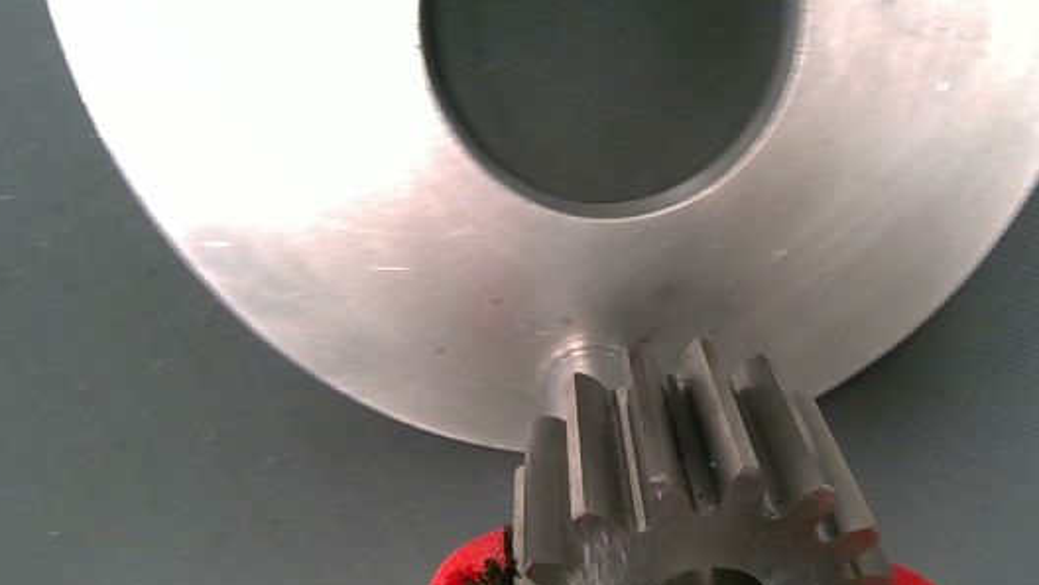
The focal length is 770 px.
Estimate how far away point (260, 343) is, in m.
0.123
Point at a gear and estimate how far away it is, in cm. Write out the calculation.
Location: (697, 540)
Edges: (517, 580), (850, 478)
Span in pixels = √((850 − 517)² + (580 − 478)²) = 348 px
Real span ≈ 3.6 cm
Distance = focal length × real span / span in pixels = 770 × 3.6 / 348 = 8.0 cm
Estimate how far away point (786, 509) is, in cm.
7.5
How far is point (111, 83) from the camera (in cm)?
9.5
